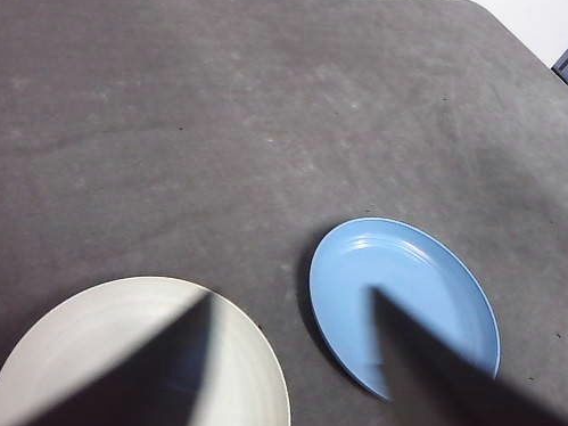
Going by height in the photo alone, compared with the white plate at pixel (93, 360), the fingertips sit higher.
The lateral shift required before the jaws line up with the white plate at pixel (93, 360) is 6 in to the left.
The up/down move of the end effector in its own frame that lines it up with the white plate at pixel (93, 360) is 8 in down.
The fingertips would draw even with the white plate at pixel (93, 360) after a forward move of 8 in.
